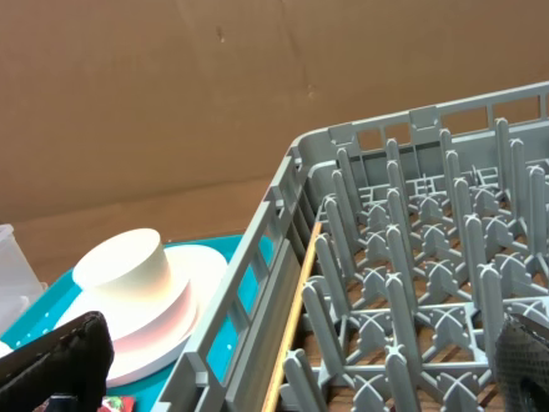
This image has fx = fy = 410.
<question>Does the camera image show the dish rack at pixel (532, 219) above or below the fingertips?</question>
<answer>above</answer>
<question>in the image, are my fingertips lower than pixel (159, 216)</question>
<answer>yes</answer>
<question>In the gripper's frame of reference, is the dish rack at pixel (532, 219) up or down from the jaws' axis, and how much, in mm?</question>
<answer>86 mm down</answer>
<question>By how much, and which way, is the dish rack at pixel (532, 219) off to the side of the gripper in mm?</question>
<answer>182 mm to the right</answer>
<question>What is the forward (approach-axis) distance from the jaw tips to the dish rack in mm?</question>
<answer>210 mm</answer>
